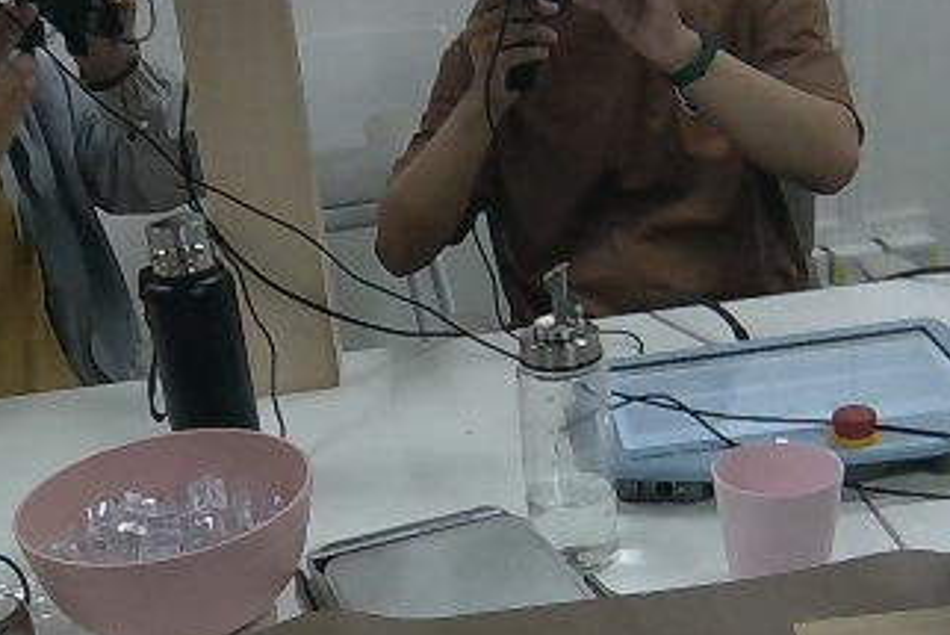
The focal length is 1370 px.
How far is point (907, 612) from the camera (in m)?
0.602
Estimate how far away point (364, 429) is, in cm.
118.3
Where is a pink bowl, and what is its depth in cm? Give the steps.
Position in the image: (187, 598)
Endpoints: (34, 568), (308, 513)
Apparent span = √((308 - 34)² + (568 - 513)²) = 279 px
Real span ≈ 17.0 cm
Distance from the camera = focal length × real span / apparent span = 1370 × 17.0 / 279 = 83.5 cm
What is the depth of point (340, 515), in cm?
103.7
